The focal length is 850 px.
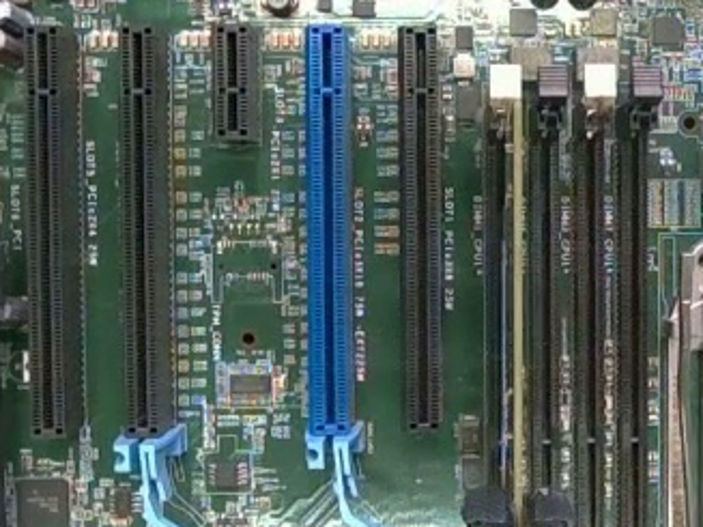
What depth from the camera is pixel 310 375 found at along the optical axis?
19.3 centimetres

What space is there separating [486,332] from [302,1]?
8.8 cm

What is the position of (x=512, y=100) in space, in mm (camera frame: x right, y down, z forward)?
(34, -34, 174)

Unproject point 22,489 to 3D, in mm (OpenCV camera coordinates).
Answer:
(-75, 52, 209)

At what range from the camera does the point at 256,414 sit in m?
0.20

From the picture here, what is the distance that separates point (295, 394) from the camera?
0.20 meters

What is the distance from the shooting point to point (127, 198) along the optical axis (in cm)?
19.9

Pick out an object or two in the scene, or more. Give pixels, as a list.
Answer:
- ram (519, 328)

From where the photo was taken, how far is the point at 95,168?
0.668 feet

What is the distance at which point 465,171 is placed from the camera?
19.5 centimetres

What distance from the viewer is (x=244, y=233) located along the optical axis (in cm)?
20.1

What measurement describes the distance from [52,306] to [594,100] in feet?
0.41

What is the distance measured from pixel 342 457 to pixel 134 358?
0.170 feet

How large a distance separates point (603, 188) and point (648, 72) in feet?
0.10

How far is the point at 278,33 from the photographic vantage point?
198 mm
